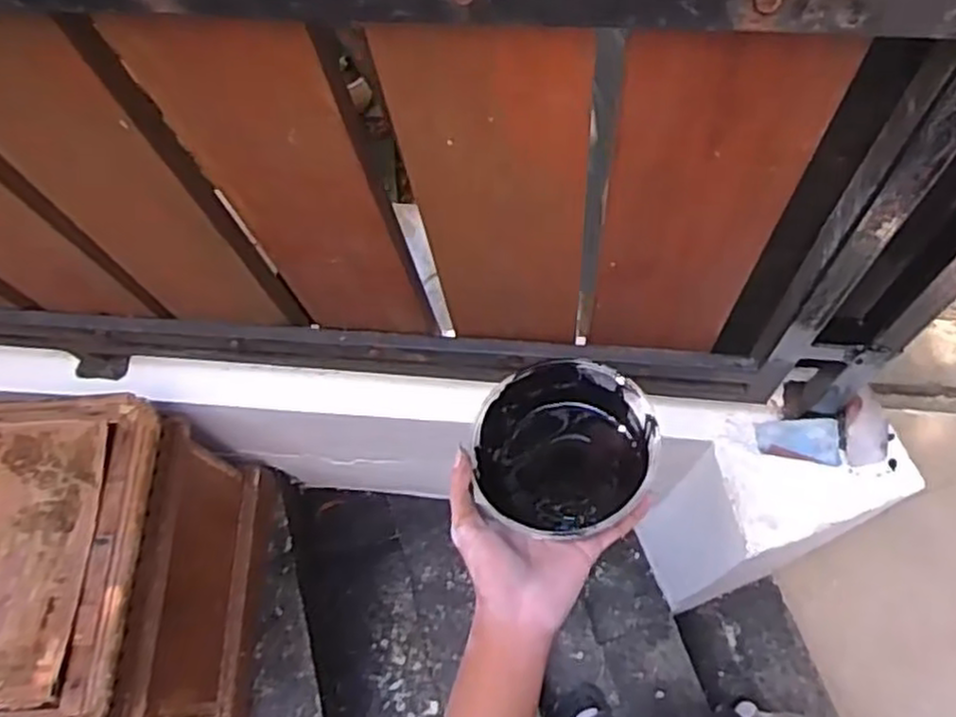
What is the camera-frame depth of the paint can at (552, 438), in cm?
59.0
